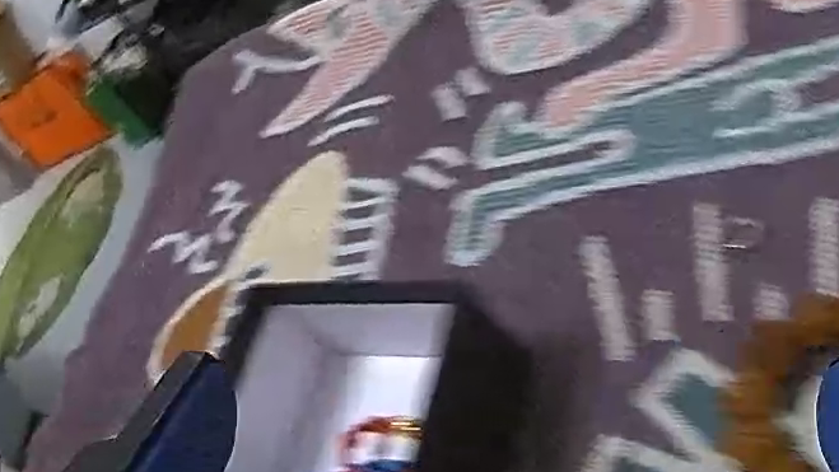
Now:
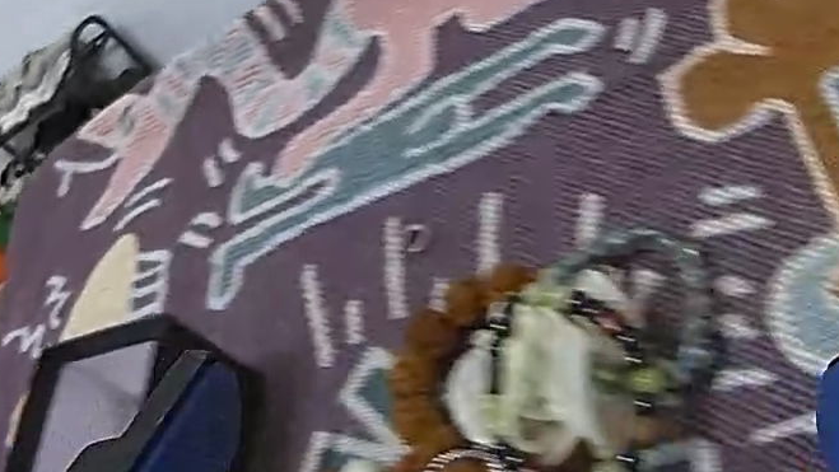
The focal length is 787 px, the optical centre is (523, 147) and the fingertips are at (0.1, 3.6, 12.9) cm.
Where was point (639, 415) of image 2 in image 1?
out of view
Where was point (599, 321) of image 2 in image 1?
out of view
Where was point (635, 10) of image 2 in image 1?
out of view
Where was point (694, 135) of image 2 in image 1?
out of view
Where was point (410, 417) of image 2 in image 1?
[753, 443]
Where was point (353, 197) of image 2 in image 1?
[651, 169]
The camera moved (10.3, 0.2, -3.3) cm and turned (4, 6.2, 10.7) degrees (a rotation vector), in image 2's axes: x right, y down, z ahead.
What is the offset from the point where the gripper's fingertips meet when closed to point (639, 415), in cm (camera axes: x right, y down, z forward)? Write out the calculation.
Same point in image 1: out of view, so can't triangulate
Depth ≈ 22.0 cm
Right of the camera ≈ 3.4 cm
Down from the camera ≈ 7.9 cm
From the fingertips = (right, down, depth) − fingertips = (3.4, 7.9, 22.0) − (0.1, 3.6, 12.9) = (3.3, 4.3, 9.1) cm
Between the fingers? no
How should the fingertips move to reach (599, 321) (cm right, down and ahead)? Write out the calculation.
Same point in image 1: out of view, so can't triangulate
Depth ≈ 23.4 cm
Right of the camera = (x − centre x) × depth / focal length = (599 − 523) × 23.4 / 787 = 2.3 cm
Down from the camera = (y − centre y) × depth / focal length = (321 − 147) × 23.4 / 787 = 5.2 cm
From the fingertips = (right, down, depth) − fingertips = (2.3, 5.2, 23.4) − (0.1, 3.6, 12.9) = (2.2, 1.6, 10.5) cm
Between the fingers? no
